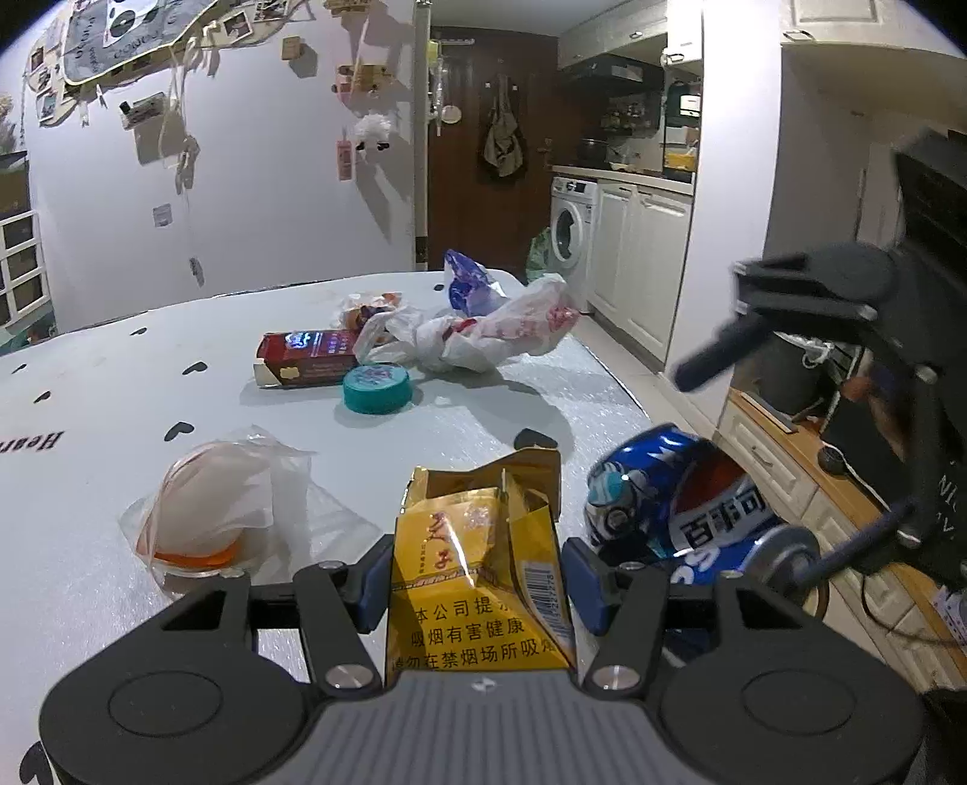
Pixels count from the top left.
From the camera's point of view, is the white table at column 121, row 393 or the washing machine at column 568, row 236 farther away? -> The washing machine, by depth.
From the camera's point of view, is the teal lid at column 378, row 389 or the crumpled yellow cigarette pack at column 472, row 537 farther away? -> The teal lid, by depth.
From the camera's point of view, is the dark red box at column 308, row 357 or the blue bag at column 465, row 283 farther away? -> The blue bag, by depth.
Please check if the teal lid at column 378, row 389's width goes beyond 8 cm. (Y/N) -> N
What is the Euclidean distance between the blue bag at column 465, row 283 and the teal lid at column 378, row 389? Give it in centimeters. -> The distance is about 18.7 cm.
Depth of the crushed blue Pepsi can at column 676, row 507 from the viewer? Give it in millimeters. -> Somewhere near 181 mm.
